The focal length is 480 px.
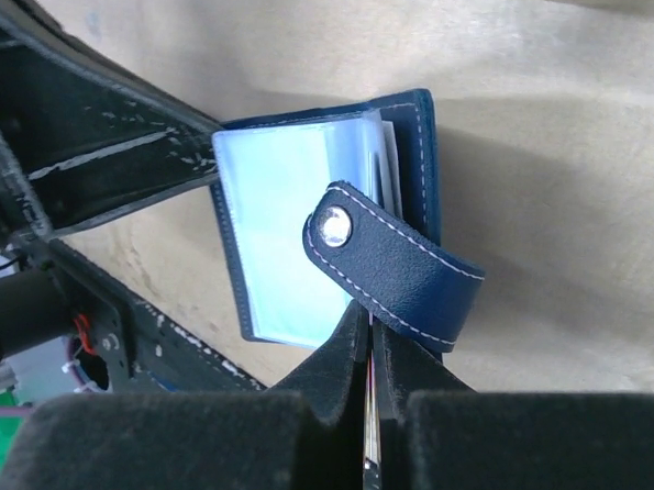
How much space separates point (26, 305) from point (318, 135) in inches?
13.59

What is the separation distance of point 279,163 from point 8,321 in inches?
12.85

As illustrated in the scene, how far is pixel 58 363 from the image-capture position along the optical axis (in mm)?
535

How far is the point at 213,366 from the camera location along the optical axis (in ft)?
1.033

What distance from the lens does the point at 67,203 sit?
18.5 centimetres

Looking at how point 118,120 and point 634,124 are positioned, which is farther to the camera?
point 118,120

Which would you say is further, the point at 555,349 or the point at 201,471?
the point at 555,349

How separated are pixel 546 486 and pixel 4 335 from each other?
17.24 inches

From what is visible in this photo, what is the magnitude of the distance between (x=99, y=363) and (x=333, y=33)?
390 mm

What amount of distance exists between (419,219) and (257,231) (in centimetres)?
6.5

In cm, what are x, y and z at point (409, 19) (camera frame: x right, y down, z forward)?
(2.7, -7.4, 15.5)

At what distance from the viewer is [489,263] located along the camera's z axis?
6.34 inches

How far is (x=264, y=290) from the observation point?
183 mm

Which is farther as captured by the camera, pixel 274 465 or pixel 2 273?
pixel 2 273

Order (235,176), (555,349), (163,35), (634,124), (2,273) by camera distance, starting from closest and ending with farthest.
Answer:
(634,124) → (555,349) → (235,176) → (163,35) → (2,273)

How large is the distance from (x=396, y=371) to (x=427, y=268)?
2.7cm

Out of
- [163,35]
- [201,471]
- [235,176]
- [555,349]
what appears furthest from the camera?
[163,35]

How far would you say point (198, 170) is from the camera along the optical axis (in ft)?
0.652

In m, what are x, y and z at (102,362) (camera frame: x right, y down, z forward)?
(-0.199, 0.105, 0.443)

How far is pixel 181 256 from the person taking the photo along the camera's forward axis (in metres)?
0.305

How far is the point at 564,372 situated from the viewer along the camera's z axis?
0.505ft

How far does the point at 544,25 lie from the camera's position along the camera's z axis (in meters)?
0.128

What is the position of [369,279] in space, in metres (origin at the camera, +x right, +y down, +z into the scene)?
(0.010, 0.008, 0.111)
